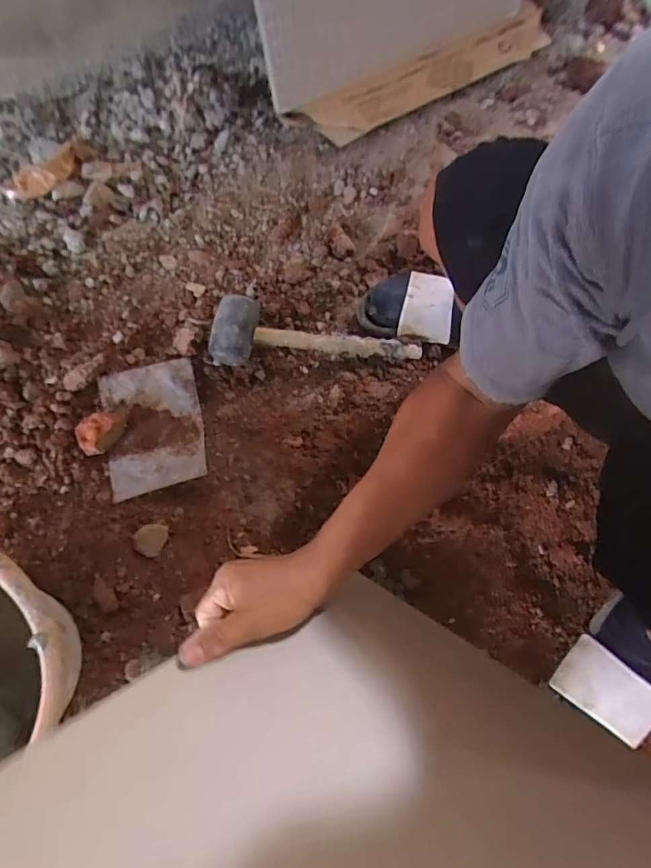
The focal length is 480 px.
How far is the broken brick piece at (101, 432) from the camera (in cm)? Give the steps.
Edge pixels: (74, 430), (124, 430)
True size ≈ 7.0 cm
Size in pixels = 124 - 74 = 50 px
Depth = focal length * true size / size in pixels = 480 * 7.0 / 50 = 67.2 cm
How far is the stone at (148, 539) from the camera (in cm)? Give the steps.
Edge pixels: (132, 537), (169, 537)
True size ≈ 4.7 cm
Size in pixels = 169 - 132 = 37 px
Depth = focal length * true size / size in pixels = 480 * 4.7 / 37 = 61.0 cm
